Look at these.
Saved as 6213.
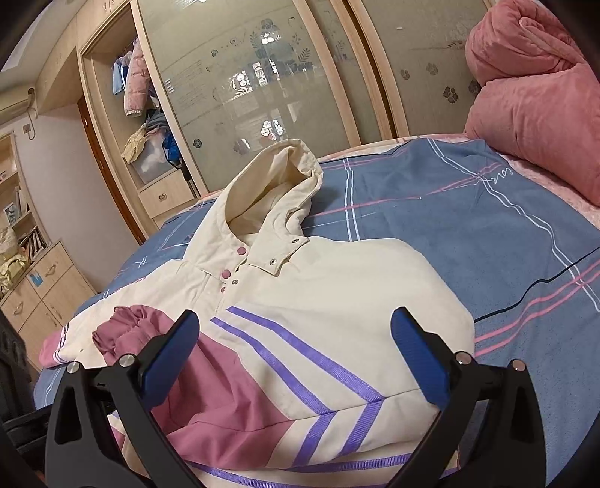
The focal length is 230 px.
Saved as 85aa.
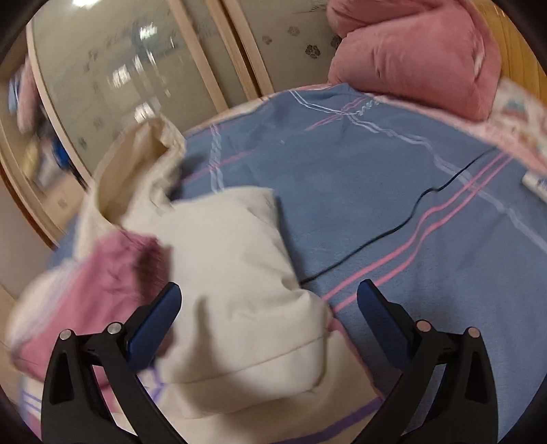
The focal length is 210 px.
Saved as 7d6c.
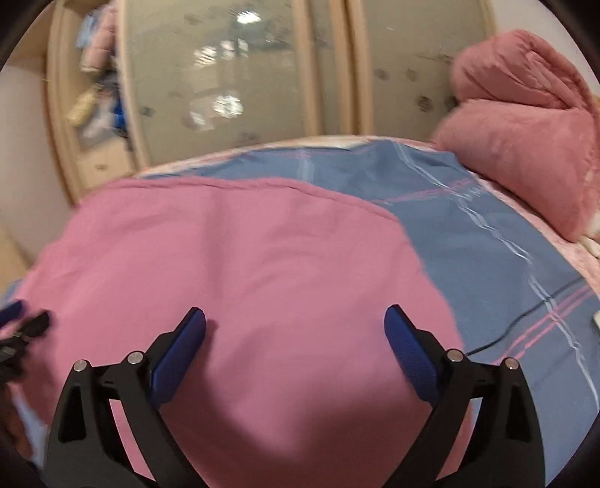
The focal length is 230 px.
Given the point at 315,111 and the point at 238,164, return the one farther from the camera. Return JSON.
{"result": "point at 315,111"}
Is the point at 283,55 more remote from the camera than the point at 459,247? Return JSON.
{"result": true}
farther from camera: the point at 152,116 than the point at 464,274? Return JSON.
{"result": true}
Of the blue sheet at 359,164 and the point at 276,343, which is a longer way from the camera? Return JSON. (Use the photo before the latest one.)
{"result": "blue sheet at 359,164"}
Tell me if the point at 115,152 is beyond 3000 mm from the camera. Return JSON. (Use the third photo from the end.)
{"result": false}
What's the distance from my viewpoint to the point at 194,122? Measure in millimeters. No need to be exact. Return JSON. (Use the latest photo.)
{"result_mm": 798}
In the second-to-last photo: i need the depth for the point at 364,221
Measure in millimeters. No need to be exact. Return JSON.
{"result_mm": 195}
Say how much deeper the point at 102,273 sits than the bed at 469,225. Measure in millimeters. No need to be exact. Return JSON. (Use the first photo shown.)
{"result_mm": 1303}
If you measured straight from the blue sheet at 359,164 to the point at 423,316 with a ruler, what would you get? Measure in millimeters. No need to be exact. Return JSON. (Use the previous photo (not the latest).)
{"result_mm": 218}
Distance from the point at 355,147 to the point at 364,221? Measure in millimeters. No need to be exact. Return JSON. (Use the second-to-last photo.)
{"result_mm": 169}
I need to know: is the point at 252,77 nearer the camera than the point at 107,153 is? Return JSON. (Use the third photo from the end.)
{"result": true}
